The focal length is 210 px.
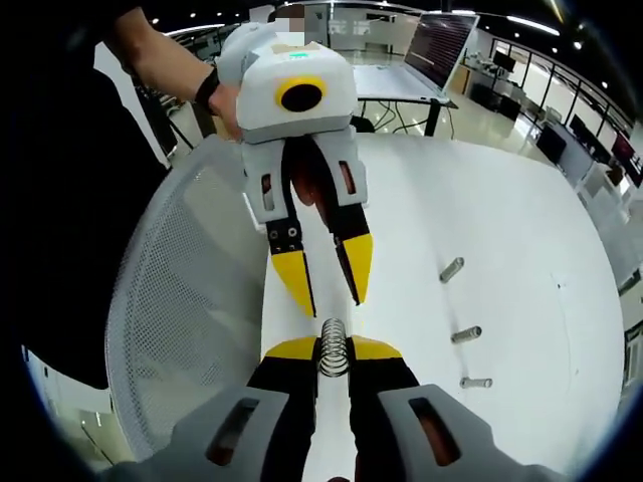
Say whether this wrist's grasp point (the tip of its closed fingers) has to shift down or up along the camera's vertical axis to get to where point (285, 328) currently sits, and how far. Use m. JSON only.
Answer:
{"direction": "down", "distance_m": 0.049}

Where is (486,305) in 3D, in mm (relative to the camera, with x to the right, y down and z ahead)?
(244, 95, 258)

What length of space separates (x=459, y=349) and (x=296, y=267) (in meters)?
0.257

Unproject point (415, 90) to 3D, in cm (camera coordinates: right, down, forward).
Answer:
(19.5, -35.5, 36.7)

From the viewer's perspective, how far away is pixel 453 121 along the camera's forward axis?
2170mm

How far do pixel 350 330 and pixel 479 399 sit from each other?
0.740ft

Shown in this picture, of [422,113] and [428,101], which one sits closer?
[428,101]

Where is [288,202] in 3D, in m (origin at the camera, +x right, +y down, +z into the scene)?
(-0.028, -0.029, 0.141)

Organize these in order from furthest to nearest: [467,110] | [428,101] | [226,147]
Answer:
[467,110] → [428,101] → [226,147]

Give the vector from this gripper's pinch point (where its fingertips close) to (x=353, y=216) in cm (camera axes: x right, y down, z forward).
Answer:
(1.1, -8.1, 1.5)

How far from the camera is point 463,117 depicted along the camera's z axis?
89.91 inches

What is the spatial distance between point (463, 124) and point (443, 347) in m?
3.130

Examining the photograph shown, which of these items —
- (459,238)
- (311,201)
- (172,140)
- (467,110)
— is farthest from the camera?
(467,110)

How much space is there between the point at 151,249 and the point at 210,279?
0.360 feet

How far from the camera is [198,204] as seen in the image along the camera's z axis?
0.848 feet

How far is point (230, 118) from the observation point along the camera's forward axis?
156 mm

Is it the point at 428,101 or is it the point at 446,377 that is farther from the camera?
the point at 428,101

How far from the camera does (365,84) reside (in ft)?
1.314

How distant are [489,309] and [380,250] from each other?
0.207m

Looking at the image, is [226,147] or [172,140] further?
[172,140]

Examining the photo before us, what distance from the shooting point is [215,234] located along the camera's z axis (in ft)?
0.964

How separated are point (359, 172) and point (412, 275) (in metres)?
0.205

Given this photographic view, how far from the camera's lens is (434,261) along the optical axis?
0.305 m

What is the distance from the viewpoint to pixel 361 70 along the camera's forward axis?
1.558ft

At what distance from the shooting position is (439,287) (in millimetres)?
281

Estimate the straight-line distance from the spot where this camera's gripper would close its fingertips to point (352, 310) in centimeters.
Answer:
15.0

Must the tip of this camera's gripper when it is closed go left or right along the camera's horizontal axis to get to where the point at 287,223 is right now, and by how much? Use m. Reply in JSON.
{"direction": "left", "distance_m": 0.031}
